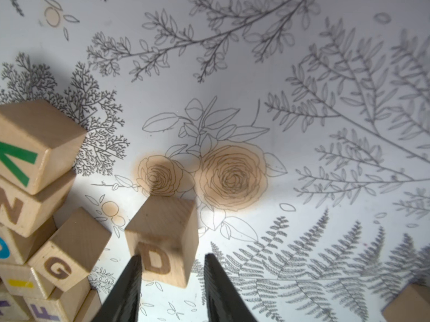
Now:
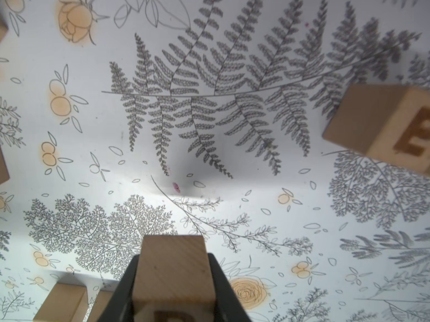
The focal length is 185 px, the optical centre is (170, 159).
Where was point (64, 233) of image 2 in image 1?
out of view
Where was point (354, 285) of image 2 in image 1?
out of view
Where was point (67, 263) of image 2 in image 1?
out of view
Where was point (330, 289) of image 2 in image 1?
out of view
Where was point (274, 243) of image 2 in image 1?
out of view
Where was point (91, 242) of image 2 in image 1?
out of view
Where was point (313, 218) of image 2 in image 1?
out of view
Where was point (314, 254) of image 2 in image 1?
out of view
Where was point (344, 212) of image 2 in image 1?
out of view
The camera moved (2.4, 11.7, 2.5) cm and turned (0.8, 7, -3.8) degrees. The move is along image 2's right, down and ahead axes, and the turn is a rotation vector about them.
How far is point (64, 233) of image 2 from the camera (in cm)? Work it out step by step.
In image 1: out of view, so can't triangulate
Depth by eye: about 15.0 cm
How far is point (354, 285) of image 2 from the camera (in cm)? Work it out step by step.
In image 1: out of view, so can't triangulate
Depth by eye: about 15.0 cm
